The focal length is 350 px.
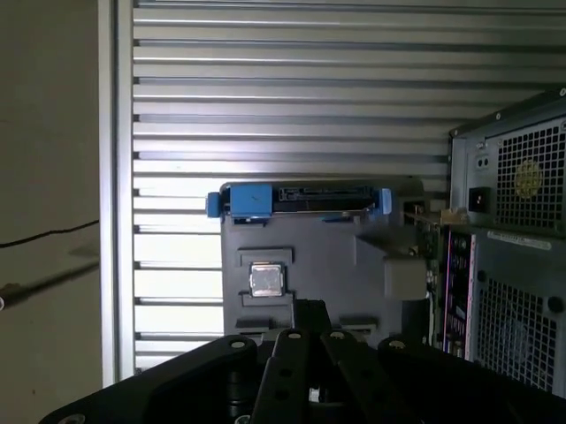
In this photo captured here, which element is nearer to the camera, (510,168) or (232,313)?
(510,168)

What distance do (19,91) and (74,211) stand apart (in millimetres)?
442

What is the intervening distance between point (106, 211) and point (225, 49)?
21.5 cm

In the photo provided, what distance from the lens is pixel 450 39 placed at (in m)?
0.37

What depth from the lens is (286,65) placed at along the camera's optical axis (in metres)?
0.37

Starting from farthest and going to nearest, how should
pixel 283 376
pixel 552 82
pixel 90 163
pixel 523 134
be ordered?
pixel 90 163 > pixel 552 82 > pixel 523 134 > pixel 283 376

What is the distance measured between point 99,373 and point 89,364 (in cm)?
4.6

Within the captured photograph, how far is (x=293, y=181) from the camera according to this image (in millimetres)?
375

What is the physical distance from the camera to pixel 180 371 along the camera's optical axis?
0.323 feet

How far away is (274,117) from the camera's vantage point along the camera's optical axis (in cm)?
37.3

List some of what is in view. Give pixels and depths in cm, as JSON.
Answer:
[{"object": "ram", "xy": [325, 193], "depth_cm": 22.2}]

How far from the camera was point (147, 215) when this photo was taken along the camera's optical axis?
14.84 inches

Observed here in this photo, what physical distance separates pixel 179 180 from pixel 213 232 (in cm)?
6.7

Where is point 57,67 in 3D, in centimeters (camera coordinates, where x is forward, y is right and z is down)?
(116.1, -75.9, -50.0)

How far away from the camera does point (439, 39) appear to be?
0.37m

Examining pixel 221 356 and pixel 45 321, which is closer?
pixel 221 356

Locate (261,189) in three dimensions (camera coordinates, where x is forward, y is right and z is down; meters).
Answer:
(0.218, -0.014, -0.017)

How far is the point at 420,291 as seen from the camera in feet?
0.78
